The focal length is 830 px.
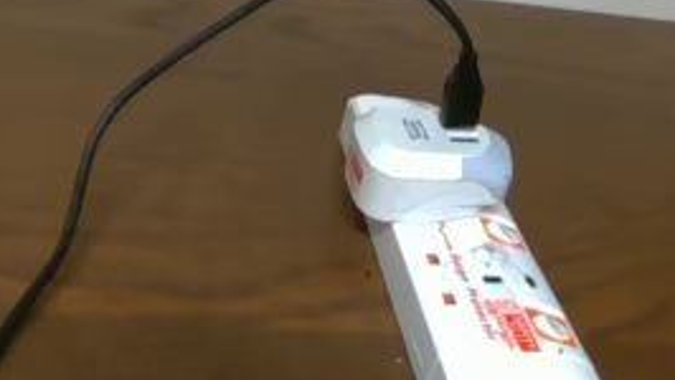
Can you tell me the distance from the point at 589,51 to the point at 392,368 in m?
0.366

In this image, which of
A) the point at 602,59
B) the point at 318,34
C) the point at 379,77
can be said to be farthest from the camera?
the point at 602,59

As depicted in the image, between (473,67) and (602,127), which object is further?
(602,127)

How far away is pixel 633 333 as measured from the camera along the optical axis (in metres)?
0.372

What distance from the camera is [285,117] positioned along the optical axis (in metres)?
0.449

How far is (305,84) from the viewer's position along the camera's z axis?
0.482 meters

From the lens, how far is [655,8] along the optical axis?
67.9cm

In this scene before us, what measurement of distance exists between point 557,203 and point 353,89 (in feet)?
0.435

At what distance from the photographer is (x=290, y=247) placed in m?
0.366

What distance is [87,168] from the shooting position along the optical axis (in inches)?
14.72

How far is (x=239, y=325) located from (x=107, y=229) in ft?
0.245

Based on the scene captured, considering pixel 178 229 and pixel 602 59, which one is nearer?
pixel 178 229

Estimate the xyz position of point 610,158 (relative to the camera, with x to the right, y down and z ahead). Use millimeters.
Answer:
(155, -19, 485)

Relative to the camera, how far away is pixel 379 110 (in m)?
0.359

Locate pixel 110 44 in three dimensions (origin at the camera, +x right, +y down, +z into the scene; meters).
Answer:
(-0.136, -0.087, 0.476)

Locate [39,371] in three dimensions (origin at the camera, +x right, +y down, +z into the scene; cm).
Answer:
(-10.4, 6.3, 28.8)

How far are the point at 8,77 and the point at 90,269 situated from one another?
15.5cm

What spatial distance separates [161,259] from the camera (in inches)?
13.55

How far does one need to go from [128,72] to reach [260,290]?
7.04 inches

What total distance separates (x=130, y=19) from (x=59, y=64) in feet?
0.249

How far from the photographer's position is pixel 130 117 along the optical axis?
0.421 meters

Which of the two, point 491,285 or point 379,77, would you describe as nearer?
point 491,285

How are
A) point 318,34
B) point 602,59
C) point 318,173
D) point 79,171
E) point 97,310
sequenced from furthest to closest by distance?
point 602,59
point 318,34
point 318,173
point 79,171
point 97,310
